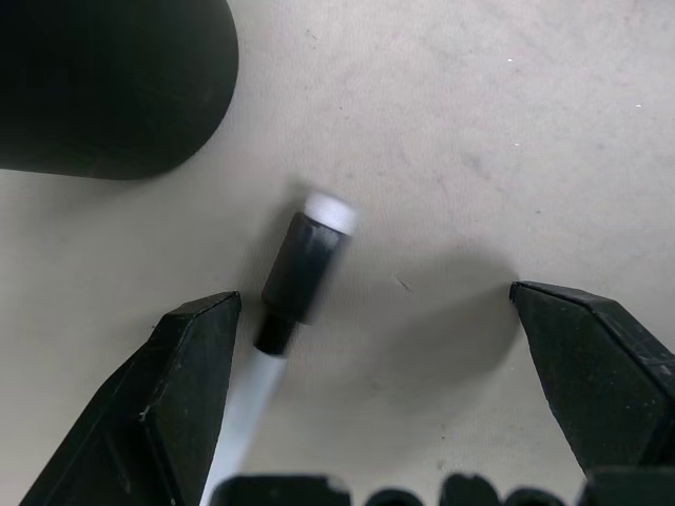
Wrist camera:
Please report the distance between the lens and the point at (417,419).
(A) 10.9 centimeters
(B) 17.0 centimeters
A
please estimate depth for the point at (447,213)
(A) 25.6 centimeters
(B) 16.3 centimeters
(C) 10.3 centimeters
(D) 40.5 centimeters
C
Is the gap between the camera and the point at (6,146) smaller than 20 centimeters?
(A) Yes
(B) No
A
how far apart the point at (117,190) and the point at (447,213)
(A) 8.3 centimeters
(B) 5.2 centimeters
A
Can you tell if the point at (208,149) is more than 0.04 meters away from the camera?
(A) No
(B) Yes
B
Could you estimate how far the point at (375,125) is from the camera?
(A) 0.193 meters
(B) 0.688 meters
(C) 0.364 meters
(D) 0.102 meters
D
